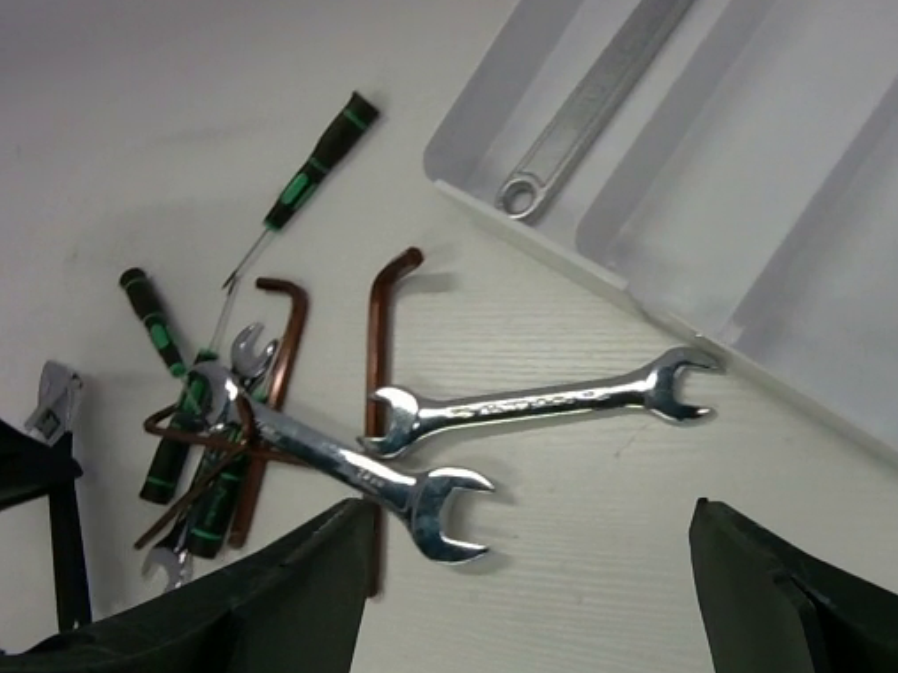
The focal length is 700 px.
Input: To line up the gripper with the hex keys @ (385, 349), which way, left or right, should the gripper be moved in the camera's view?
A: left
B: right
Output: A
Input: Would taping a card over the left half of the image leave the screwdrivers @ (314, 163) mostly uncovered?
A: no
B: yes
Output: A
